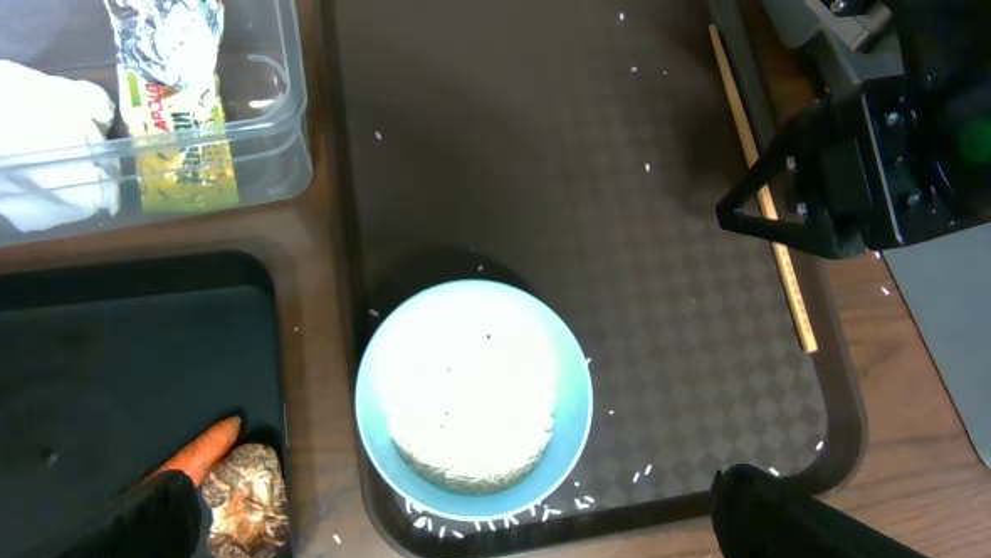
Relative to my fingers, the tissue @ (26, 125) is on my left.
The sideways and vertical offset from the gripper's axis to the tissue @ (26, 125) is 251 mm to the left and 27 mm up.
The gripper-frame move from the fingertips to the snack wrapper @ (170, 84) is 159 mm to the left, 49 mm up and 252 mm forward.
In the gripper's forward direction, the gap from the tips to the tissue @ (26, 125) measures 256 mm.
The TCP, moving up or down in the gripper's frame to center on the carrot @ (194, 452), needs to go 121 mm down.
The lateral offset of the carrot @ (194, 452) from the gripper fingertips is 136 mm to the left.
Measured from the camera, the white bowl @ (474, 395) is 309 mm away.
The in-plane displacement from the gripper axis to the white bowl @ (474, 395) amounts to 10 mm to the right and 111 mm down.
